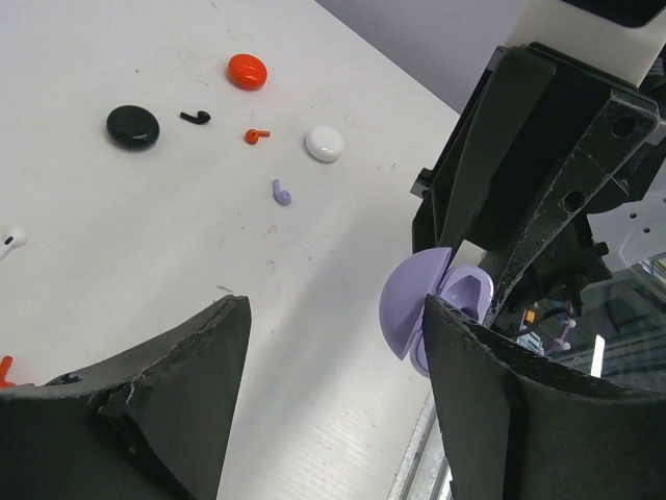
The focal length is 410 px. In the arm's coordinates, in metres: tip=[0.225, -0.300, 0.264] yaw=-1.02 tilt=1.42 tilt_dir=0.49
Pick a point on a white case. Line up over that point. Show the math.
White case: at (324, 144)
Spot straight below the gripper: (226, 409)
Error right in the picture ≈ 0.070 m
Error up in the picture ≈ 0.311 m
Picture right, in the arm's axes = (cos(yaw), sin(yaw)) = (cos(-1.02), sin(-1.02)) = (0.523, -0.852)
Picture up, in the arm's axes = (-sin(yaw), cos(yaw)) = (0.852, 0.523)
Move = error right × picture right + error up × picture up = 0.070 × (0.523, -0.852) + 0.311 × (0.852, 0.523) = (0.302, 0.103) m
Target = tip + move = (0.225, -0.300) + (0.302, 0.103) = (0.527, -0.197) m
Distance to move = √(0.302² + 0.103²) = 0.319 m
Lined up before the move (within 0.02 m)? 0.319 ≥ 0.02, so no
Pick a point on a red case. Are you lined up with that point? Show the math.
Red case: at (248, 71)
Spot straight below the gripper: (226, 409)
Error right in the picture ≈ -0.035 m (measured in the arm's xy plane; from this camera angle, the point appears right of the landing spot)
Error up in the picture ≈ 0.386 m
Picture right, in the arm's axes = (cos(yaw), sin(yaw)) = (cos(-1.02), sin(-1.02)) = (0.523, -0.852)
Picture up, in the arm's axes = (-sin(yaw), cos(yaw)) = (0.852, 0.523)
Move = error right × picture right + error up × picture up = -0.035 × (0.523, -0.852) + 0.386 × (0.852, 0.523) = (0.311, 0.232) m
Target = tip + move = (0.225, -0.300) + (0.311, 0.232) = (0.536, -0.068) m
Distance to move = √(0.311² + 0.232²) = 0.388 m
Lined up (within 0.02 m)? 0.388 ≥ 0.02, so no
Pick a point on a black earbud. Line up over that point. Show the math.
Black earbud: at (198, 120)
Spot straight below the gripper: (226, 409)
Error right in the picture ≈ -0.077 m
Error up in the picture ≈ 0.300 m
Picture right, in the arm's axes = (cos(yaw), sin(yaw)) = (cos(-1.02), sin(-1.02)) = (0.523, -0.852)
Picture up, in the arm's axes = (-sin(yaw), cos(yaw)) = (0.852, 0.523)
Move = error right × picture right + error up × picture up = -0.077 × (0.523, -0.852) + 0.300 × (0.852, 0.523) = (0.215, 0.223) m
Target = tip + move = (0.225, -0.300) + (0.215, 0.223) = (0.440, -0.077) m
Distance to move = √(0.215² + 0.223²) = 0.310 m
Lined up before the move (within 0.02 m)? 0.310 ≥ 0.02, so no
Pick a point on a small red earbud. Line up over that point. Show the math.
Small red earbud: at (257, 134)
Spot straight below the gripper: (226, 409)
Error right in the picture ≈ -0.011 m (measured in the arm's xy plane; from this camera angle, the point appears right of the landing spot)
Error up in the picture ≈ 0.301 m
Picture right, in the arm's axes = (cos(yaw), sin(yaw)) = (cos(-1.02), sin(-1.02)) = (0.523, -0.852)
Picture up, in the arm's axes = (-sin(yaw), cos(yaw)) = (0.852, 0.523)
Move = error right × picture right + error up × picture up = -0.011 × (0.523, -0.852) + 0.301 × (0.852, 0.523) = (0.251, 0.167) m
Target = tip + move = (0.225, -0.300) + (0.251, 0.167) = (0.476, -0.133) m
Distance to move = √(0.251² + 0.167²) = 0.301 m
Lined up before the move (within 0.02 m)? 0.301 ≥ 0.02, so no
